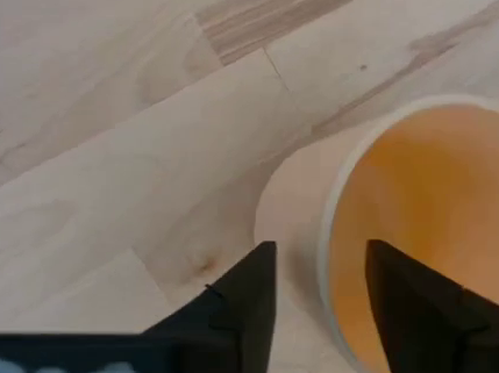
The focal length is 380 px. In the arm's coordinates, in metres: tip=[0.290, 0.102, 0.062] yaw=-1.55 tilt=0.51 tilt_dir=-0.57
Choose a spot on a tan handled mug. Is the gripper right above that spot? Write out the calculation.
Tan handled mug: at (436, 181)
Where the gripper would land: (262, 240)
Offset right in the image ≈ 0.057 m
Offset up in the image ≈ 0.025 m
Image right, in the arm's axes = (cos(yaw), sin(yaw)) = (cos(-1.55), sin(-1.55)) = (0.021, -1.000)
Image up, in the arm's axes = (-sin(yaw), cos(yaw)) = (1.000, 0.021)
Move = offset right × image right + offset up × image up = 0.057 × (0.021, -1.000) + 0.025 × (1.000, 0.021) = (0.026, -0.056) m
Target = tip + move = (0.290, 0.102) + (0.026, -0.056) = (0.316, 0.046) m
Distance to move = √(0.026² + (-0.056)²) = 0.062 m
Lined up (within 0.02 m)? 0.062 ≥ 0.02, so no
